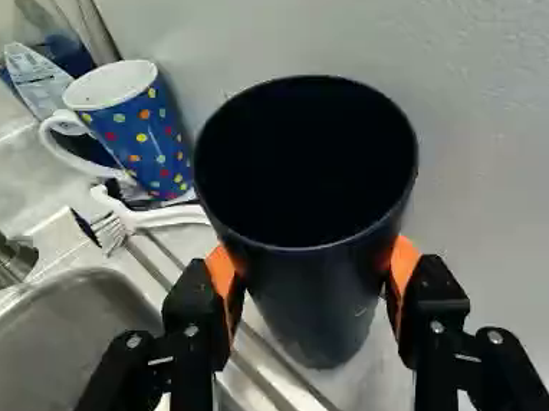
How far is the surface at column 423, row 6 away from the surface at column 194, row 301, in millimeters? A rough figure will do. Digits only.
144
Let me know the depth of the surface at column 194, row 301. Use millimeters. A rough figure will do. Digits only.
133
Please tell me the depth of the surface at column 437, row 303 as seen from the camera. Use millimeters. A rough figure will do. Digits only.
122
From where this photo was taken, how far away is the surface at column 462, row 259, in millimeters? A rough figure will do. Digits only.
201
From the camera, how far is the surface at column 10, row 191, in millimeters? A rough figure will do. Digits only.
444
